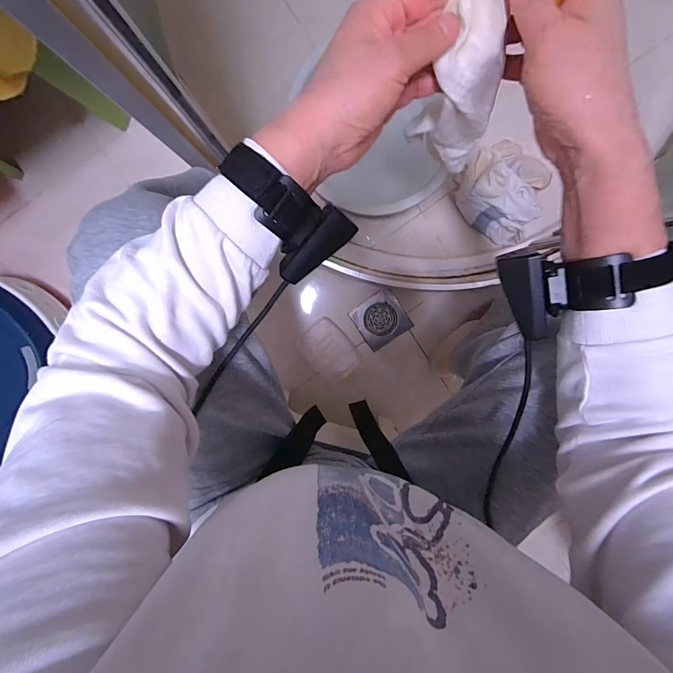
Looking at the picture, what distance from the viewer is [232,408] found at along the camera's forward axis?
0.375 meters

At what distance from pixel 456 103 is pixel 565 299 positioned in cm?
16.5

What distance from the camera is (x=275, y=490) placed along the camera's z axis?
23.4cm

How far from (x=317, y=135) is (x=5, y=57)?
1.771 feet

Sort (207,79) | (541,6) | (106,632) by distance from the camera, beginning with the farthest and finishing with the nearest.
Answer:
(207,79), (541,6), (106,632)

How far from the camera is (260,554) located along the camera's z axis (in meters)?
0.185

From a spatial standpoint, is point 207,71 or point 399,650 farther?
point 207,71

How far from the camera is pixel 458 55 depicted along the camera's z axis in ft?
0.797

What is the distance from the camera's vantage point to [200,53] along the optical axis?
2.131 feet

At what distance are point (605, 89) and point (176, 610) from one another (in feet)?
1.107

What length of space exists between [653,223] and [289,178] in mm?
231

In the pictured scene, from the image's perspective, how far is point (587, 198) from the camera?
23.7cm

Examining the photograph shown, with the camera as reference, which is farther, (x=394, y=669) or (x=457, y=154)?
(x=457, y=154)

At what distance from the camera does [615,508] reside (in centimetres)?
23.0

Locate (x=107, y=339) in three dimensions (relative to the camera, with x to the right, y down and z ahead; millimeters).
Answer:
(-140, 2, 222)

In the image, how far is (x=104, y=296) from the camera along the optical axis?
0.764 ft

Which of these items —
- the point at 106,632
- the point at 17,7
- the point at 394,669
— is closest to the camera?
the point at 106,632

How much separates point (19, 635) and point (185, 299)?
6.71 inches

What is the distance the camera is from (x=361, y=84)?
0.218m

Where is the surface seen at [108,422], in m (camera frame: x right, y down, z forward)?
(-0.117, 0.044, 0.188)

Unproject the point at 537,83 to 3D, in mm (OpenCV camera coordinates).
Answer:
(124, -156, 224)

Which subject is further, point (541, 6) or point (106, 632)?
point (541, 6)

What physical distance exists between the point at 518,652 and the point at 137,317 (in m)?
0.276
